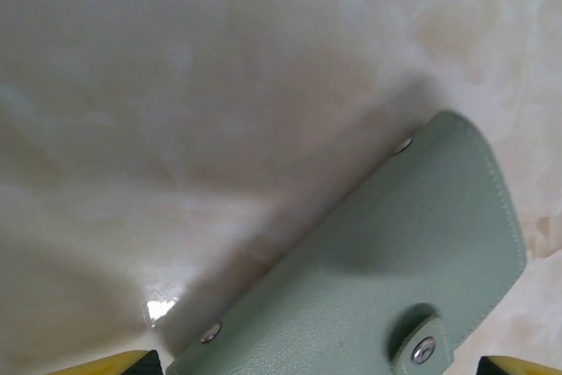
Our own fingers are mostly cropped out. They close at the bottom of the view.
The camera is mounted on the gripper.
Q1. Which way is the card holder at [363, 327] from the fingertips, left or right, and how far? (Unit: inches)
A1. right 0.5 inches

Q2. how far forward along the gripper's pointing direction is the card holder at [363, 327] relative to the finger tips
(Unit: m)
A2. 0.019 meters

